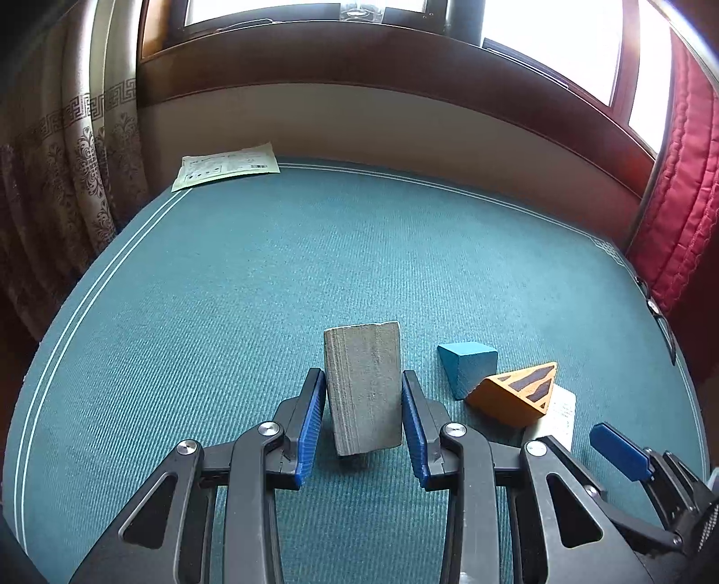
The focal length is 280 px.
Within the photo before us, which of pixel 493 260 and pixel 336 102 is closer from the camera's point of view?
pixel 493 260

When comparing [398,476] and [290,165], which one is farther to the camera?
[290,165]

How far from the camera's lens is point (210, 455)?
6.7 centimetres

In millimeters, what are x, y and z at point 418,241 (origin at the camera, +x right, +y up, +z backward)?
(54, 59, -248)

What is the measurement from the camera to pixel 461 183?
1.321 ft

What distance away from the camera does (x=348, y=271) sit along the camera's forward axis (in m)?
0.207

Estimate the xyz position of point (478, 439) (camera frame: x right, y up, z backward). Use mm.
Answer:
(36, -41, -71)

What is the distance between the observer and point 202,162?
0.314 metres

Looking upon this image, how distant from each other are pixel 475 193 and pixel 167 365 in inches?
16.24

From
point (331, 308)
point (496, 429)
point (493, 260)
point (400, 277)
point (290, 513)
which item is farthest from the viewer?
point (493, 260)

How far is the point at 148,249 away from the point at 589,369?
40.5 centimetres

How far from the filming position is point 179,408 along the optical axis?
0.392ft

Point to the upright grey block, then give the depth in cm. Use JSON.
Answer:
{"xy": [363, 387], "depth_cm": 10.3}

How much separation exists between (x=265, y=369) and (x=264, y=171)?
10.75 inches

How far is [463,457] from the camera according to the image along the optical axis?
65 mm

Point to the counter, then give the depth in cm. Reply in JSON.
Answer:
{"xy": [225, 279], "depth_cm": 18.6}

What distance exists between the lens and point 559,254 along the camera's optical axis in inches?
11.22

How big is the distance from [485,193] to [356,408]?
385 mm

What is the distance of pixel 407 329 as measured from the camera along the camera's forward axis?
0.178 metres
